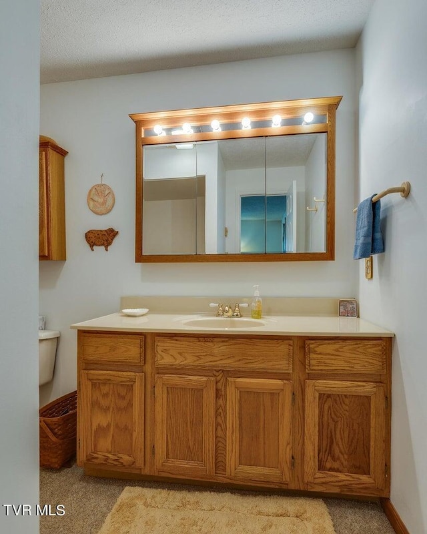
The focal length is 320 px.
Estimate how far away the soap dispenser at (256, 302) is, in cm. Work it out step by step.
Opposite edges: (256, 285), (256, 319)
True size ≈ 21.4 cm
Apparent size = 319 - 285 = 34 px
Depth = focal length × true size / apparent size = 320 × 21.4 / 34 = 201.4 cm
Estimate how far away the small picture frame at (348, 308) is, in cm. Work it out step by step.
Opposite edges: (338, 308), (358, 308)
True size ≈ 12.3 cm
Apparent size = 358 - 338 = 20 px
Depth = focal length × true size / apparent size = 320 × 12.3 / 20 = 196.8 cm
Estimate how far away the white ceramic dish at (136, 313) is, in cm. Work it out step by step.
Opposite edges: (121, 313), (148, 312)
True size ≈ 17.2 cm
Apparent size = √((148 - 121)² + (313 - 312)²) = 27 px
Depth = focal length × true size / apparent size = 320 × 17.2 / 27 = 203.9 cm
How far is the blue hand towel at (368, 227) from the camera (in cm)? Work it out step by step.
Opposite edges: (368, 197), (368, 257)
True size ≈ 29.7 cm
Apparent size = 257 - 197 = 60 px
Depth = focal length × true size / apparent size = 320 × 29.7 / 60 = 158.4 cm
